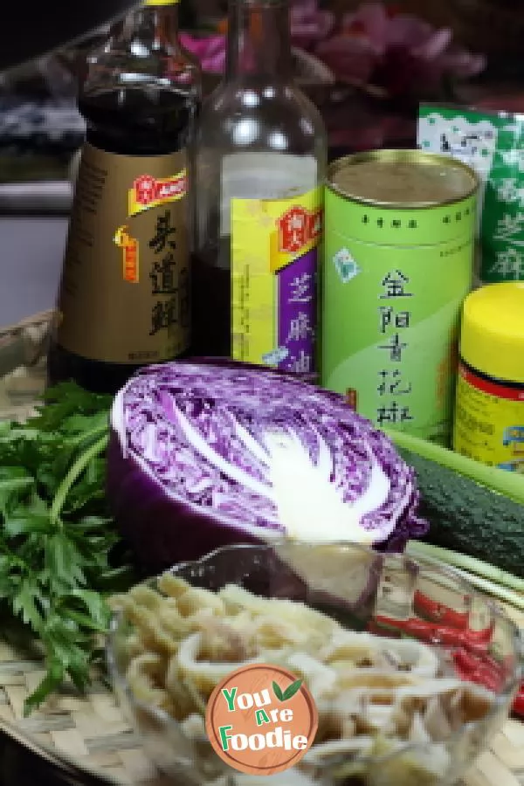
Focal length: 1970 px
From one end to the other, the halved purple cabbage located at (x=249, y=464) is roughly 14.3 centimetres.
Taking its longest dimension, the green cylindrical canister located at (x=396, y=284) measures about 14.4 centimetres.
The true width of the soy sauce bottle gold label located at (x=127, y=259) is 6.3 centimetres.
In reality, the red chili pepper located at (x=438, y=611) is 0.8 centimetres wide.
